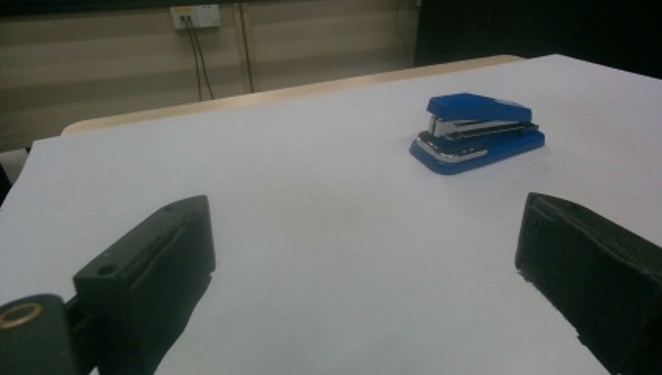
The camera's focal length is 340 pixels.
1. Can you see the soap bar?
no
